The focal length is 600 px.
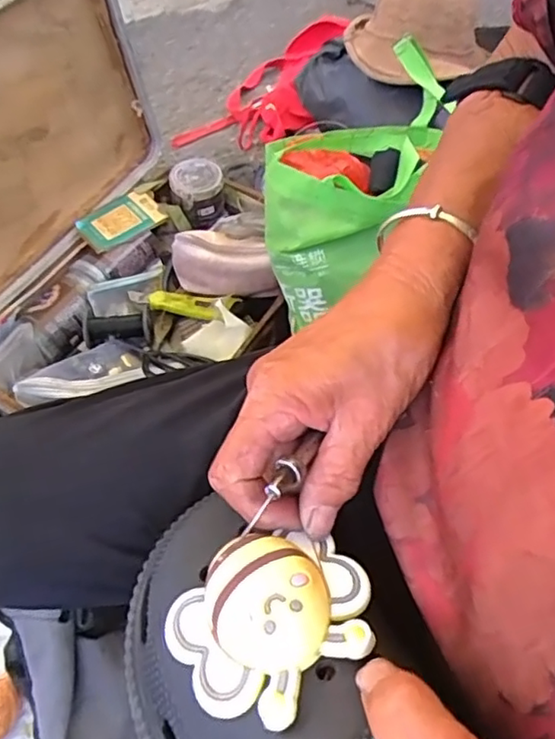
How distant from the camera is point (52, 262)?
3.226 feet

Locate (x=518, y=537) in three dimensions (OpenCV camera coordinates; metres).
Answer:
(0.079, 0.055, 0.204)

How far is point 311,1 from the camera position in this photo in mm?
1562

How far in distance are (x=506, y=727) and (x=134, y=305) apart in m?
0.843

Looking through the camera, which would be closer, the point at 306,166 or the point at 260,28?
the point at 306,166

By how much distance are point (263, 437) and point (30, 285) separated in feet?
2.663

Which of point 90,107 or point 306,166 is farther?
point 90,107

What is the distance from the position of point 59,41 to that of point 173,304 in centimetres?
45.2

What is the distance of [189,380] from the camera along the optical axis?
39.0 cm

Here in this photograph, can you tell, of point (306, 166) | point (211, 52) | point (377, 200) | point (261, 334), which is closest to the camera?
point (377, 200)

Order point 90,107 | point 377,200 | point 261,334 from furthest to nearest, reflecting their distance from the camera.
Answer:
point 90,107, point 261,334, point 377,200

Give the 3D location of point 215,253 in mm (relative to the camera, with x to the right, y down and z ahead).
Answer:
(-92, -174, 888)

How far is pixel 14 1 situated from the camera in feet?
2.665

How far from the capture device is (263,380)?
0.270m

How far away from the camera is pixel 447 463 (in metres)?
0.243

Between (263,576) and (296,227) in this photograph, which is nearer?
(263,576)

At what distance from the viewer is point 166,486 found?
1.110 ft

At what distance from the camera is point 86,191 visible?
1.043 meters

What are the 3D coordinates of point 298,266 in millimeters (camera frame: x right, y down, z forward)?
(25, -126, 726)

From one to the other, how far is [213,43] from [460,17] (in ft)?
2.339

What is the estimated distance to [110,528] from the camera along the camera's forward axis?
13.08 inches

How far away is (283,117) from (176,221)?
34.7 cm

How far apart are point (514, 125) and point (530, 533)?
0.219m
